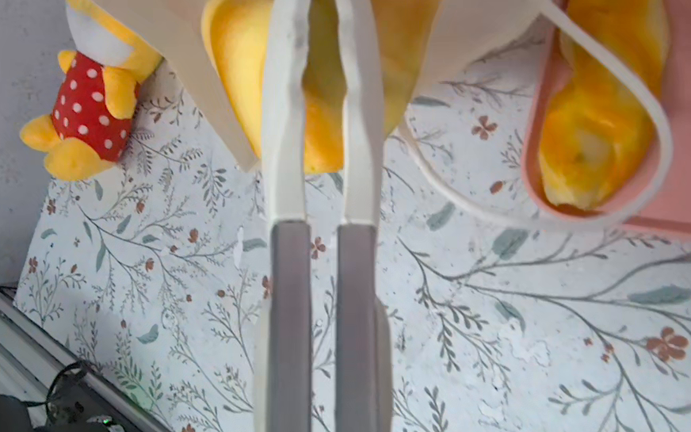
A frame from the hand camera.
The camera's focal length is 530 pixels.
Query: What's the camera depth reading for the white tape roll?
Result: white tape roll not visible
Query: I want to know how far point (14, 196) is from the camera.
Result: 0.627 meters
Query: In this photo, does the braided roll lie less than 0.5 meters from the point the shot was taken from? Yes or no?
Result: yes
